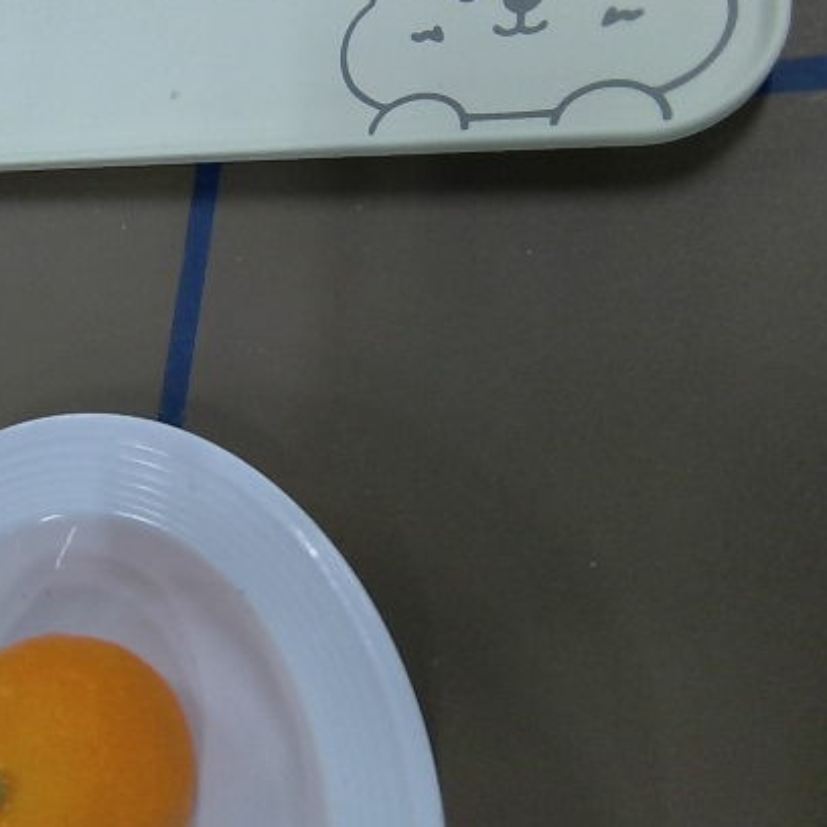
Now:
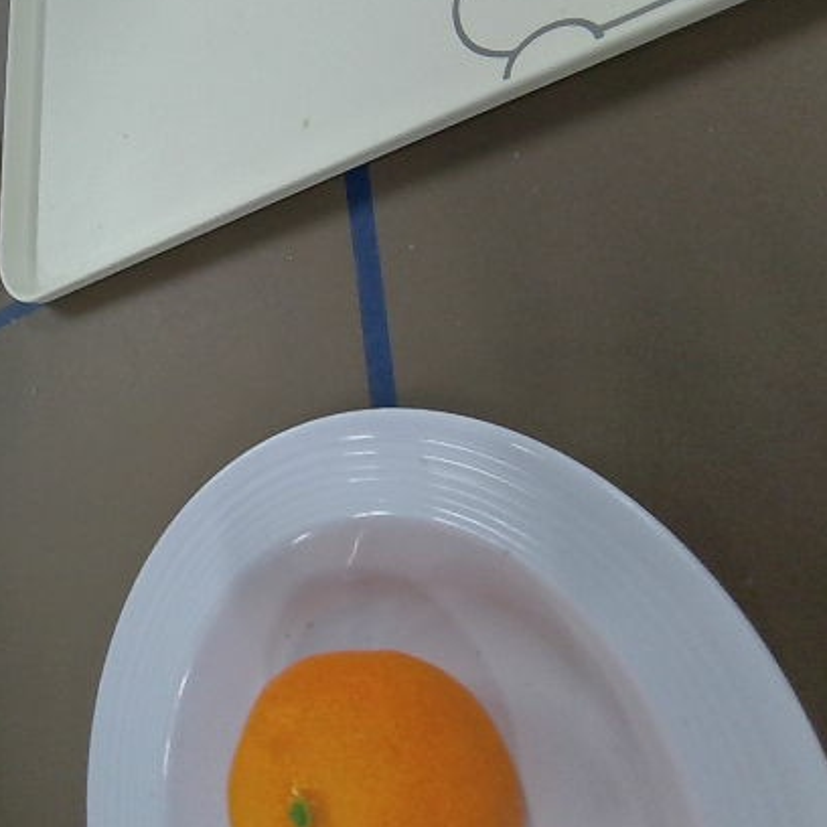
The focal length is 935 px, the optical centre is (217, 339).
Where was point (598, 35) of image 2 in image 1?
[464, 124]
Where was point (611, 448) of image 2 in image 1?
[356, 511]
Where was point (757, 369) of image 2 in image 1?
[495, 483]
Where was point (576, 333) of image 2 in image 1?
[359, 397]
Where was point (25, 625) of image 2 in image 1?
out of view
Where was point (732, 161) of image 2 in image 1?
[536, 289]
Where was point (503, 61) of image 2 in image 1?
[373, 113]
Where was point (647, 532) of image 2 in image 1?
[361, 615]
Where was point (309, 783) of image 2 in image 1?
[5, 764]
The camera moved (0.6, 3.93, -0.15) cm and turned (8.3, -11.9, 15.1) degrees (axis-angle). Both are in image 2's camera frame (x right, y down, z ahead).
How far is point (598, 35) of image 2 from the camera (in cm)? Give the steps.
In image 1: (464, 124)
Lens distortion: small
Corrected for the turn = (464, 124) rotated by (-8.3, 11.9, -15.1) degrees = (622, 166)
Disparity in y = 166 − 35 = 131 px
Pixels from centre = 166 − 339 = -173 px
Depth = (focal length × move down − pixels from centre × move ahead) ÷ disparity = (935 × 3.93 − (-173) × (-0.15)) ÷ 131 = (3674.55 − 25.95) ÷ 131 = 3648.6 ÷ 131 = 27.9 cm
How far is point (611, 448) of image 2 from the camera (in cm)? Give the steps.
In image 1: (356, 511)
Lens distortion: small
Corrected for the turn = (356, 511) rotated by (-8.3, 11.9, -15.1) degrees = (635, 596)
Disparity in y = 596 − 448 = 148 px
Pixels from centre = 596 − 339 = 257 px
Depth = (focal length × move down − pixels from centre × move ahead) ÷ disparity = (935 × 3.93 − 257 × (-0.15)) ÷ 148 = (3674.55 − (-38.55)) ÷ 148 = 3713.1 ÷ 148 = 25.1 cm
